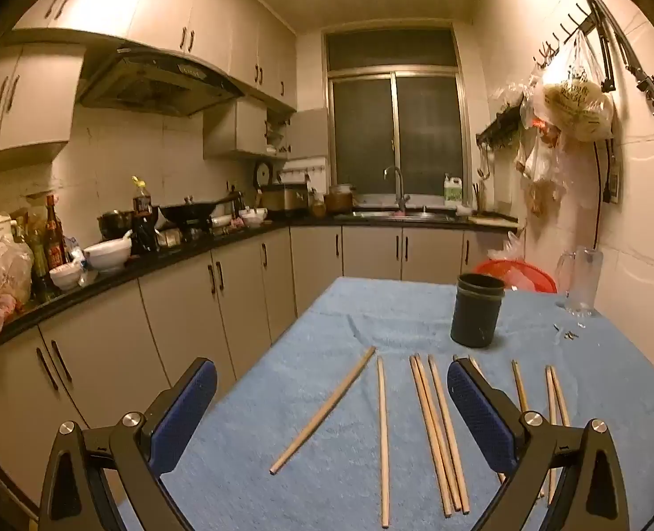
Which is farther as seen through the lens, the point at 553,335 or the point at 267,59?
the point at 267,59

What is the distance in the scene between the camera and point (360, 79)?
1.95m

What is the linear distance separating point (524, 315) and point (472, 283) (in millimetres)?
189

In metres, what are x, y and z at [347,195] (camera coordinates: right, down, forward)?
(0.149, -0.530, 2.000)

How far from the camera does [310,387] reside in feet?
1.01

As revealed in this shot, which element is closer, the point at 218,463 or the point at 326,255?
the point at 218,463

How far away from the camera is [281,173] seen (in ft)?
7.49

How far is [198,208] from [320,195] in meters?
1.13

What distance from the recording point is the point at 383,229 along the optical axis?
1.60 m

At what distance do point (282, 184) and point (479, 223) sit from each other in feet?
4.01

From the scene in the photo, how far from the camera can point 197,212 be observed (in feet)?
4.18

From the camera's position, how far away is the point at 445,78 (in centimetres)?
173.0

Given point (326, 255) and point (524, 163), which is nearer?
point (524, 163)

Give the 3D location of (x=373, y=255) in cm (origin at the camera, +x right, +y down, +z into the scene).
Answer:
(28.4, -6.1, 166.3)

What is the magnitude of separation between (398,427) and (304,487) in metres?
0.12

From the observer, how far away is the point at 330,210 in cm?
202.8

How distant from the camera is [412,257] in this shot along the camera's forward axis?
1584mm

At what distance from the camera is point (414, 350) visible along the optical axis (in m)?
0.38

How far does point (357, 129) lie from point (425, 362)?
2169 mm

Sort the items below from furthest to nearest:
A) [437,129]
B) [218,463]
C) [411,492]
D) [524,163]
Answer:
[437,129] → [524,163] → [218,463] → [411,492]

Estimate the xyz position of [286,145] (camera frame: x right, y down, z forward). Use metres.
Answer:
(-0.358, -1.048, 2.197)

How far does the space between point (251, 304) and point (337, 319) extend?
1025 millimetres

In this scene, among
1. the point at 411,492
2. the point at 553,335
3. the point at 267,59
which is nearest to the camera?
the point at 411,492
